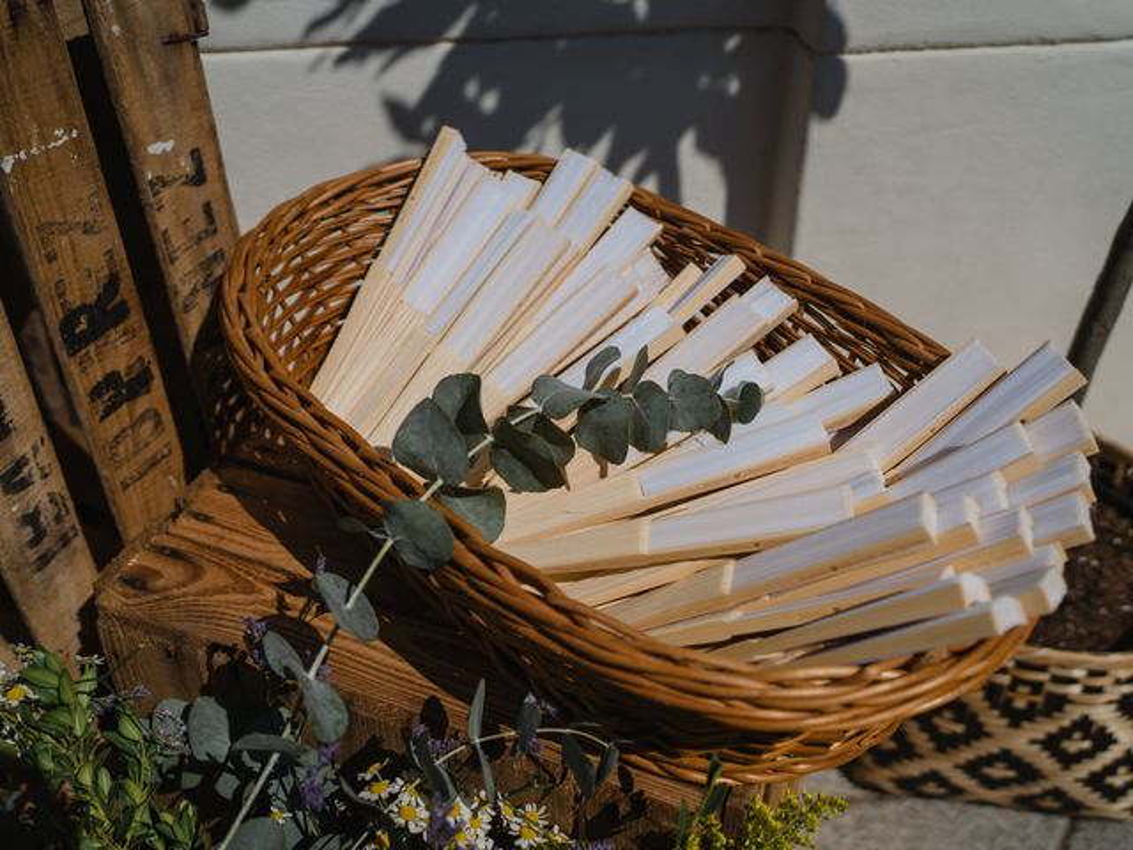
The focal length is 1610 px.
(1) How far does the wooden fan stick at 687,533 extend at its longest? Give it in cm. Number only.
Solution: 19.8
(2) narrower than 1 centimetre, the wooden fan stick at 687,533? Yes or no?
Solution: No.
(3) From where the camera stands, is the wooden crate at 268,583 or the wicker basket at 512,592 closer?
Solution: wicker basket
